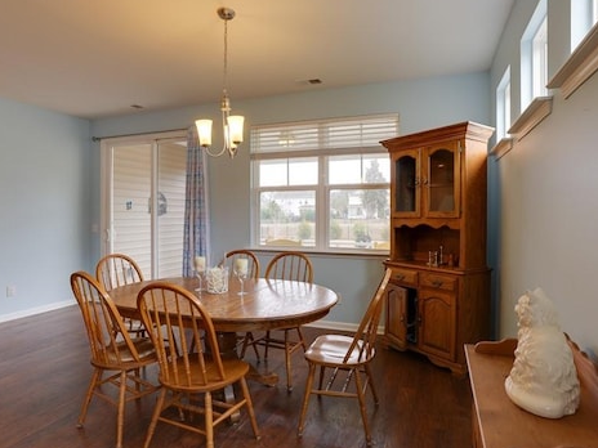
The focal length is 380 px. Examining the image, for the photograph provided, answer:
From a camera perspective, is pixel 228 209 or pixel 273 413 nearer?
pixel 273 413

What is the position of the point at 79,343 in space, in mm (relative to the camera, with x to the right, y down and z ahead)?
(-2163, 1180, 3746)

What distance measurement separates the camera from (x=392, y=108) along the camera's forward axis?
3968mm

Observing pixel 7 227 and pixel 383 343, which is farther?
pixel 7 227

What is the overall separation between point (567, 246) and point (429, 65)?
2.56 m

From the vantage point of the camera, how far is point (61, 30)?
2.96m

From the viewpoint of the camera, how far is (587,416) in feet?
3.38

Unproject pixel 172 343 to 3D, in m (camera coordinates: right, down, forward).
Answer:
(-0.63, 0.59, 1.88)

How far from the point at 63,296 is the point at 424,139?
16.7ft

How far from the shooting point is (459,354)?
9.42ft

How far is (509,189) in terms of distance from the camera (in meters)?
2.65

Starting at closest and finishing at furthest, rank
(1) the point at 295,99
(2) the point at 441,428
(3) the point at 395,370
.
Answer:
(2) the point at 441,428, (3) the point at 395,370, (1) the point at 295,99

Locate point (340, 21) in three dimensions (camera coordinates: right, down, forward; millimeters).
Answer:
(307, -1469, 2797)

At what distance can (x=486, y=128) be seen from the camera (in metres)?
3.05

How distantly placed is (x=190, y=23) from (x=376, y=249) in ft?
8.72

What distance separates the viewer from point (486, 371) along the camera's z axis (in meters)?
1.36

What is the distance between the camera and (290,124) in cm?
440

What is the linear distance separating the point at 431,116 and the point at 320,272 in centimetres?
199

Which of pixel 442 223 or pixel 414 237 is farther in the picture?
pixel 414 237

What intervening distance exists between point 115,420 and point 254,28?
9.37 ft

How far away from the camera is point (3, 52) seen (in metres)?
3.34

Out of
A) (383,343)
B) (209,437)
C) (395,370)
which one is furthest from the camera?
(383,343)

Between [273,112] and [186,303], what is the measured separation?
9.55 feet
